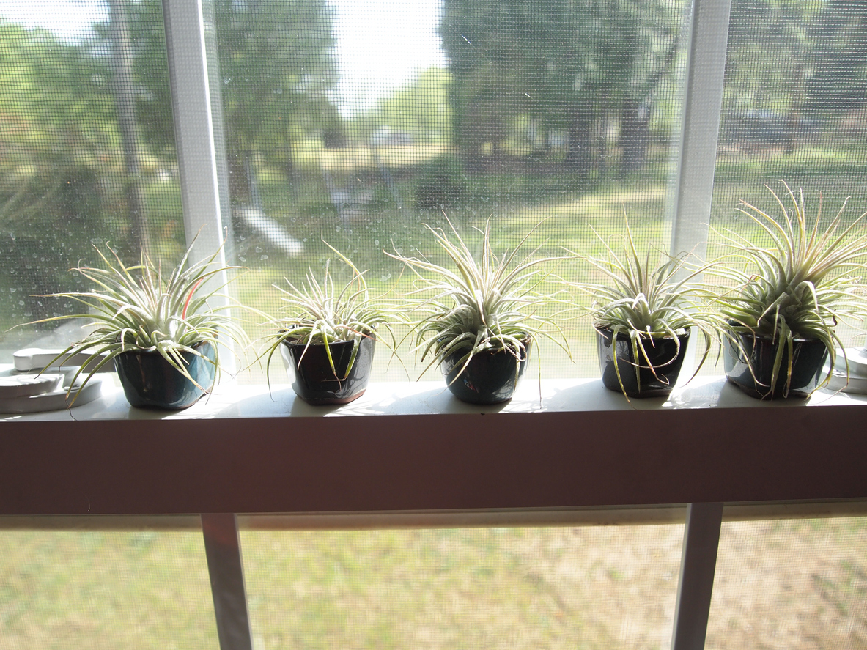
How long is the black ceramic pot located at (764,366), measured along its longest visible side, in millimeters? About 60 millimeters.
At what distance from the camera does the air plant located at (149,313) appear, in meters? It's about 0.43 meters away.
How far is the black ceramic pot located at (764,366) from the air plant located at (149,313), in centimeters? roughly 38 centimeters
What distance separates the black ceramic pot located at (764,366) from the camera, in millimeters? 432 millimeters, roughly.
